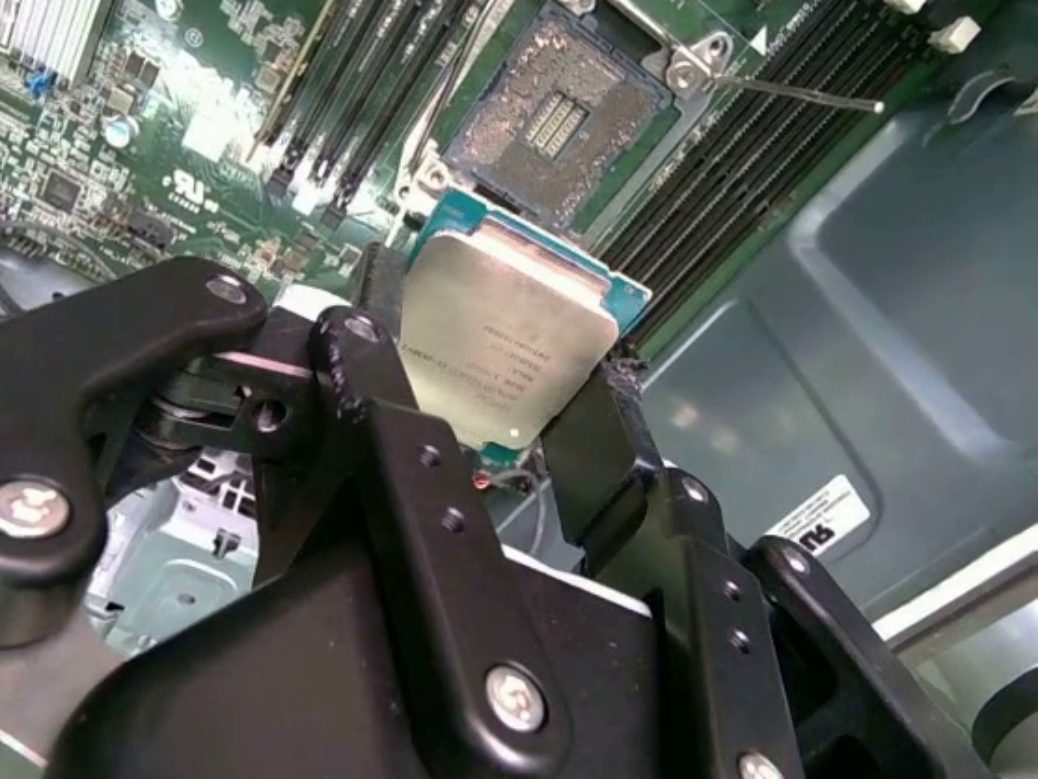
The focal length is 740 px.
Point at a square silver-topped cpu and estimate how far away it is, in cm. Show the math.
Pixel: (507, 334)
Opposite edges: (404, 277), (584, 382)
Apparent size = √((584 − 404)² + (382 − 277)²) = 208 px
Real size ≈ 4.3 cm
Distance from the camera = focal length × real size / apparent size = 740 × 4.3 / 208 = 15.3 cm
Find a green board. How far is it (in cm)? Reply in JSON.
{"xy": [226, 41], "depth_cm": 23.0}
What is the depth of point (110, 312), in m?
0.089
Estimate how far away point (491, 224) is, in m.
0.147
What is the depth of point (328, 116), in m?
0.240
